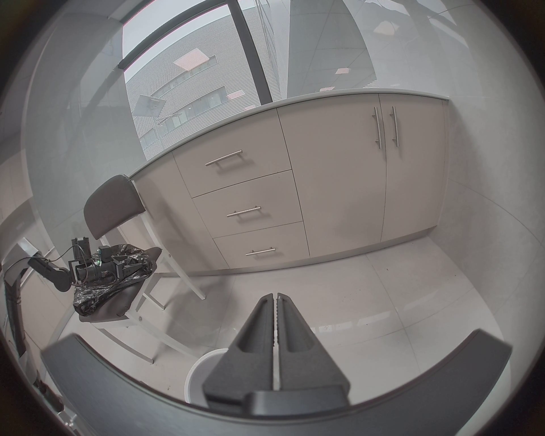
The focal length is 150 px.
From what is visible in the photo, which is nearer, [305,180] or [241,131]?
[241,131]

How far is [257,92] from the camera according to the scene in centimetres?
75.9

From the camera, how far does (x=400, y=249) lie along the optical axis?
681mm

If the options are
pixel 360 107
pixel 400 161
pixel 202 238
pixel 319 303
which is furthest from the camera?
pixel 202 238

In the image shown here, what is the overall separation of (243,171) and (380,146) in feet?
1.714

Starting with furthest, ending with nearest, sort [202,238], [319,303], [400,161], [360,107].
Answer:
[202,238], [319,303], [400,161], [360,107]

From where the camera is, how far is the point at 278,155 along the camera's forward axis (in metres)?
0.494

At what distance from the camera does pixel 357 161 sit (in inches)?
18.72

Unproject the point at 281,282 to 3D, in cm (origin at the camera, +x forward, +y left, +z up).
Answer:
(76.4, -4.9, -35.3)

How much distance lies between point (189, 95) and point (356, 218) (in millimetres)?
1322

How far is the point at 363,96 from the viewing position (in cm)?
36.1

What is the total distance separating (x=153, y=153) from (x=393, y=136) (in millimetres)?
1641

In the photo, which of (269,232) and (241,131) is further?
(269,232)

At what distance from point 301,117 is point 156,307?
1350 millimetres

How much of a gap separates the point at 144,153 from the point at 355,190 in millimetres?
1637

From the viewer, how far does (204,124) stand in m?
0.886

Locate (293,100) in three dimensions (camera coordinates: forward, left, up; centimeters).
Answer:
(39.1, -6.8, 37.6)

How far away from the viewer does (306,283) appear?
0.719 metres

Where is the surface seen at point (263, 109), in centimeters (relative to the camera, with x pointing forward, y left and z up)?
(41.4, 3.0, 35.6)

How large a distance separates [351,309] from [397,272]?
31.6 centimetres

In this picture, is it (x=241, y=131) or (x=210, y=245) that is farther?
(x=210, y=245)

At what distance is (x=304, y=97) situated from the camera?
0.381 m

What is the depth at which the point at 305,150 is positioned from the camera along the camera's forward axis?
0.476 m
